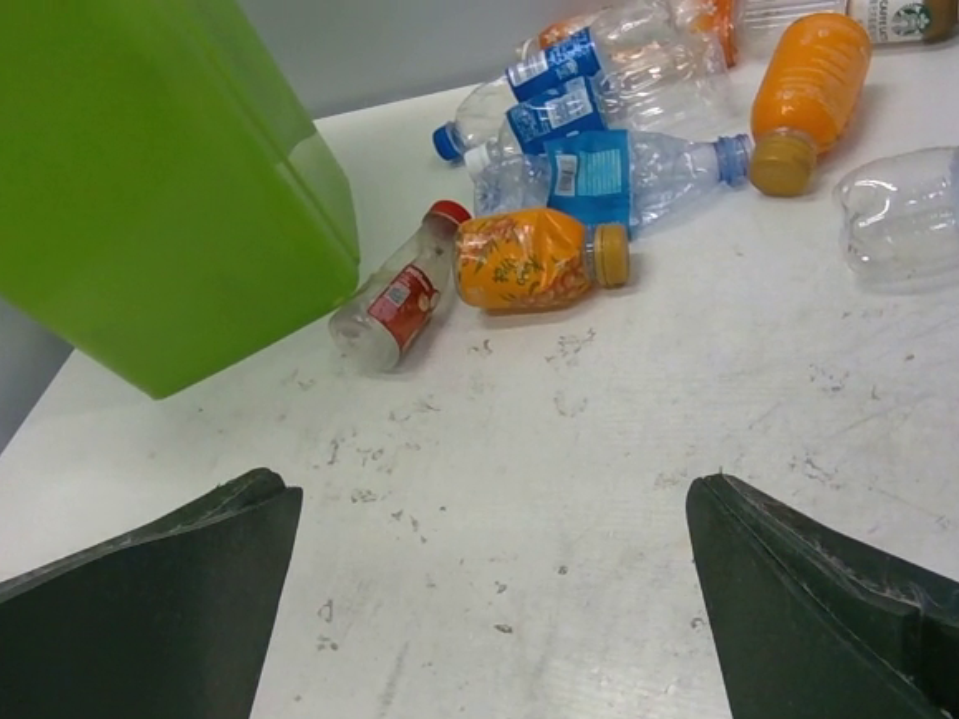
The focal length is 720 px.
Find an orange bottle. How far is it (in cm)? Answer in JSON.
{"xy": [809, 95], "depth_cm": 45.8}
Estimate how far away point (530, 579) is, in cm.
40.0
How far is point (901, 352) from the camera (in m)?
0.39
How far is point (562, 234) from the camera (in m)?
0.48
